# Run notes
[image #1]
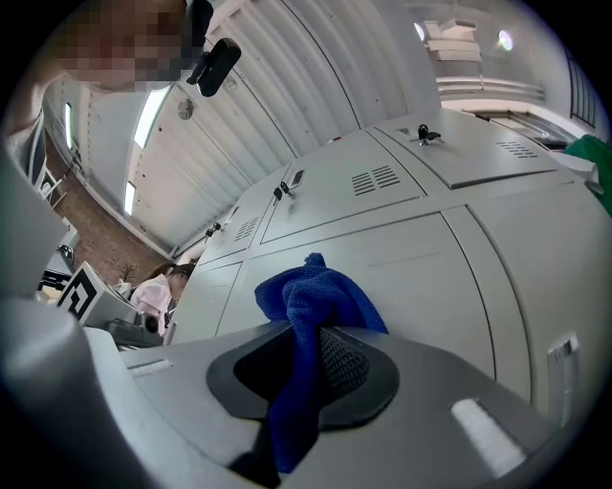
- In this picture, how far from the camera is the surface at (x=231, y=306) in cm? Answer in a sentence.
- The z-distance from the camera to the surface at (x=231, y=306) is 19.0 cm.
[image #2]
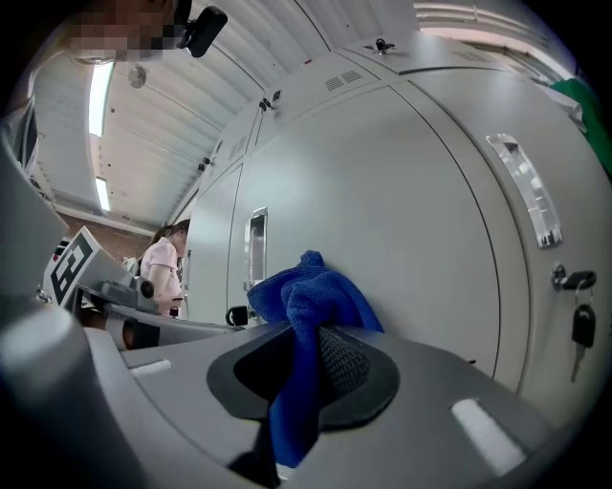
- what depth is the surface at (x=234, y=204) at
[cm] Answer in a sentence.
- From the lens, the surface at (x=234, y=204) is about 23.6 cm away.
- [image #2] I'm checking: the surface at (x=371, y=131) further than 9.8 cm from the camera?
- yes
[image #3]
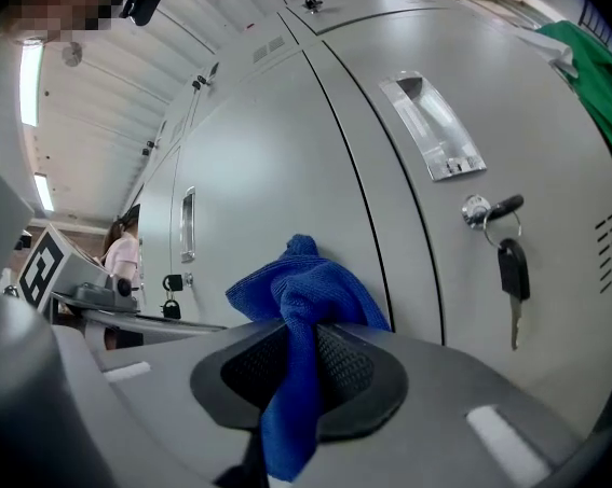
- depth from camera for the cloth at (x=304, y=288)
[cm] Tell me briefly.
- The cloth at (x=304, y=288) sits 10.2 cm from the camera.
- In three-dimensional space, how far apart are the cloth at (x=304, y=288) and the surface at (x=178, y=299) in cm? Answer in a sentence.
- As the crow flies, the cloth at (x=304, y=288) to the surface at (x=178, y=299) is 22.0 cm.
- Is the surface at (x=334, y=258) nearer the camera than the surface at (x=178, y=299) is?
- yes
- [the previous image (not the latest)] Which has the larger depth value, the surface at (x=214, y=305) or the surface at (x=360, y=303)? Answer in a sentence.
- Checking the surface at (x=214, y=305) against the surface at (x=360, y=303), the farther from the camera turns out to be the surface at (x=214, y=305).
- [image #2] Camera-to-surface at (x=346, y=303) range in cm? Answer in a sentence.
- In camera coordinates, the surface at (x=346, y=303) has a depth of 10.0 cm.
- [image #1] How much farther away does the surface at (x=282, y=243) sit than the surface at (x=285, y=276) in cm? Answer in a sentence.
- Taking the surface at (x=285, y=276) as the reference, the surface at (x=282, y=243) is farther away by 9.9 cm.
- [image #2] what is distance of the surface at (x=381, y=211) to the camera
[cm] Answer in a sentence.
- The camera is separated from the surface at (x=381, y=211) by 10.7 cm.
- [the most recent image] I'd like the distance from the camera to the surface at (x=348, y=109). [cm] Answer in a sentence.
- The estimated depth of the surface at (x=348, y=109) from the camera is 11.0 cm.
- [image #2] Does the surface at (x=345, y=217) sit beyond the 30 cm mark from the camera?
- no
